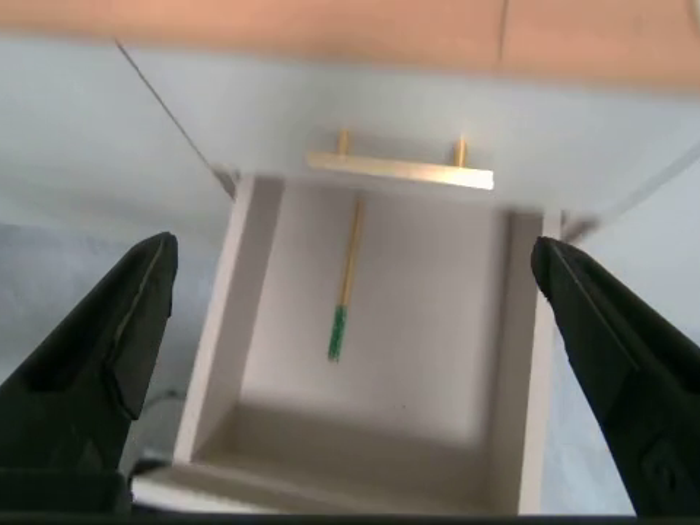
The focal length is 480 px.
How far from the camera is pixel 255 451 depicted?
0.59 meters

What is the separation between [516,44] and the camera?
233 mm

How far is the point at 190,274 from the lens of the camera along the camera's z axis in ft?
3.25

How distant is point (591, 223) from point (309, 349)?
1.125 ft

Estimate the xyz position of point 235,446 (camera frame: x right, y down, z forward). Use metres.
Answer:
(-0.144, 0.230, 0.589)

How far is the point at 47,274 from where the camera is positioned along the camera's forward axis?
1032mm

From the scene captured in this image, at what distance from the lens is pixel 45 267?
1.03 m

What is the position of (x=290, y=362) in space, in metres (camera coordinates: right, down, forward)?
(-0.075, 0.126, 0.600)

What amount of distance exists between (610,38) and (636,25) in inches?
0.52

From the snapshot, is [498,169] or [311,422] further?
[311,422]

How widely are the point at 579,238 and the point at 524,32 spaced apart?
332mm

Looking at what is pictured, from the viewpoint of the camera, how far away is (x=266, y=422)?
59.3 cm

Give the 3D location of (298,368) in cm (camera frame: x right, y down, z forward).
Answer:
(-6.6, 13.3, 59.8)

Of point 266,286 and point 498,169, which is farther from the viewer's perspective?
point 266,286

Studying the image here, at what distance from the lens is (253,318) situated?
0.60 m

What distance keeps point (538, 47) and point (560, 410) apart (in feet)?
2.83

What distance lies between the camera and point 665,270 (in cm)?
59.8

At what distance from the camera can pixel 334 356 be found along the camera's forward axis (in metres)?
0.59

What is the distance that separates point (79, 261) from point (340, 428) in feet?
2.51

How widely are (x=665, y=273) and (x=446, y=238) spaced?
0.28 m
